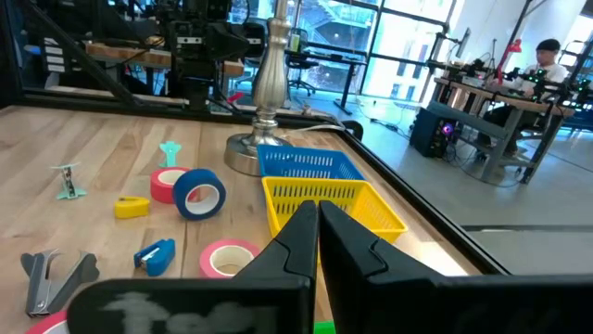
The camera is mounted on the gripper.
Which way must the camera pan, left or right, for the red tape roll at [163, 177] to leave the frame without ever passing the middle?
right

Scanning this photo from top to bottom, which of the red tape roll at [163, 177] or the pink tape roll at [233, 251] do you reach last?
the pink tape roll

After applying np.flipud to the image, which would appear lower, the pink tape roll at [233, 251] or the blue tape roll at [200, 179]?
the blue tape roll

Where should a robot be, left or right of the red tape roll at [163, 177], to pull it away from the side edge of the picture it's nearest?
right

